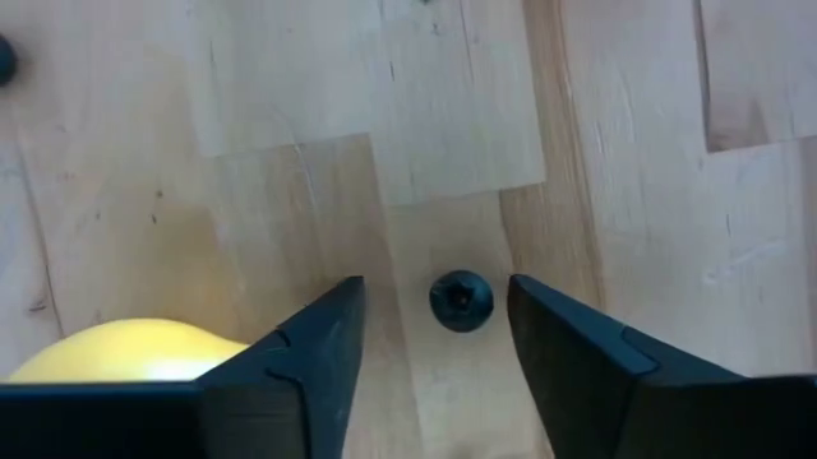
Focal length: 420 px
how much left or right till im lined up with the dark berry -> right: 4 mm
